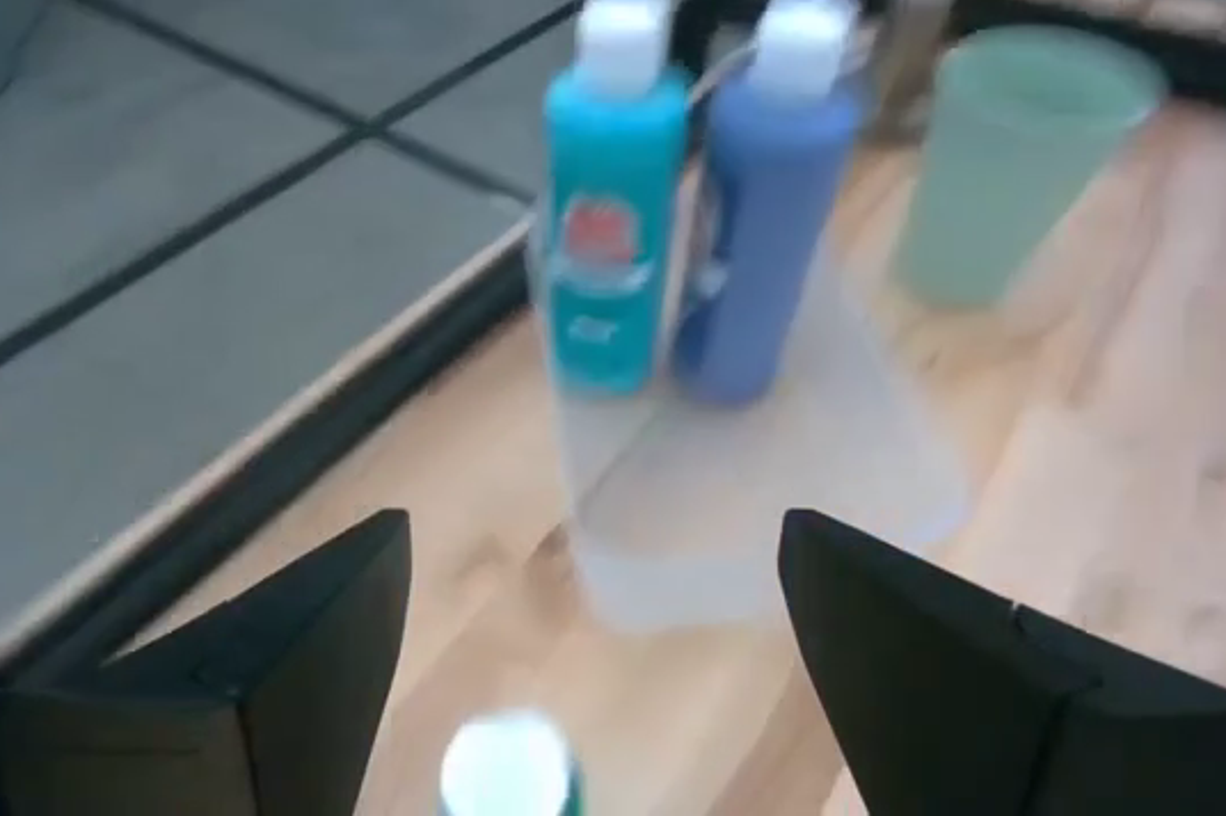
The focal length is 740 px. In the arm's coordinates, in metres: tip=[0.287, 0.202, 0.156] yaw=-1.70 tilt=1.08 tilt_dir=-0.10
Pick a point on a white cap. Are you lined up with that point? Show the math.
White cap: pixel (632, 30)
Going straight down, the gripper lands: below the image
Gap right in the image ≈ 0.019 m
Gap up in the image ≈ 0.182 m
Image right, in the arm's axes = (cos(yaw), sin(yaw)) = (cos(-1.70), sin(-1.70)) = (-0.129, -0.992)
Image up, in the arm's axes = (-sin(yaw), cos(yaw)) = (0.992, -0.129)
Move = gap right × image right + gap up × image up = 0.019 × (-0.129, -0.992) + 0.182 × (0.992, -0.129) = (0.178, -0.042) m
New position = tip + move = (0.287, 0.202) + (0.178, -0.042) = (0.465, 0.160) m
Length of the move = √(0.178² + (-0.042)²) = 0.183 m
Lined up (within 0.02 m)? 0.183 ≥ 0.02, so no
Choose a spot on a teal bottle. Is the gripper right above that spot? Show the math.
Teal bottle: pixel (616, 97)
Going straight down, the gripper lands: below the image
Gap right in the image ≈ 0.014 m
Gap up in the image ≈ 0.183 m
Image right, in the arm's axes = (cos(yaw), sin(yaw)) = (cos(-1.70), sin(-1.70)) = (-0.129, -0.992)
Image up, in the arm's axes = (-sin(yaw), cos(yaw)) = (0.992, -0.129)
Move = gap right × image right + gap up × image up = 0.014 × (-0.129, -0.992) + 0.183 × (0.992, -0.129) = (0.180, -0.037) m
New position = tip + move = (0.287, 0.202) + (0.180, -0.037) = (0.467, 0.165) m
Length of the move = √(0.180² + (-0.037)²) = 0.184 m
Lined up (within 0.02 m)? 0.184 ≥ 0.02, so no
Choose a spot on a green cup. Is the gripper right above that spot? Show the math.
Green cup: pixel (1048, 92)
Going straight down, the gripper lands: below the image
Gap right in the image ≈ 0.222 m
Gap up in the image ≈ 0.279 m
Image right, in the arm's axes = (cos(yaw), sin(yaw)) = (cos(-1.70), sin(-1.70)) = (-0.129, -0.992)
Image up, in the arm's axes = (-sin(yaw), cos(yaw)) = (0.992, -0.129)
Move = gap right × image right + gap up × image up = 0.222 × (-0.129, -0.992) + 0.279 × (0.992, -0.129) = (0.248, -0.256) m
New position = tip + move = (0.287, 0.202) + (0.248, -0.256) = (0.535, -0.054) m
Length of the move = √(0.248² + (-0.256)²) = 0.356 m
Lined up (within 0.02 m)? 0.356 ≥ 0.02, so no
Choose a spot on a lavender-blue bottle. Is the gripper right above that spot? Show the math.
Lavender-blue bottle: pixel (790, 110)
Going straight down, the gripper lands: below the image
Gap right in the image ≈ 0.072 m
Gap up in the image ≈ 0.179 m
Image right, in the arm's axes = (cos(yaw), sin(yaw)) = (cos(-1.70), sin(-1.70)) = (-0.129, -0.992)
Image up, in the arm's axes = (-sin(yaw), cos(yaw)) = (0.992, -0.129)
Move = gap right × image right + gap up × image up = 0.072 × (-0.129, -0.992) + 0.179 × (0.992, -0.129) = (0.168, -0.095) m
New position = tip + move = (0.287, 0.202) + (0.168, -0.095) = (0.455, 0.107) m
Length of the move = √(0.168² + (-0.095)²) = 0.193 m
Lined up (within 0.02 m)? 0.193 ≥ 0.02, so no
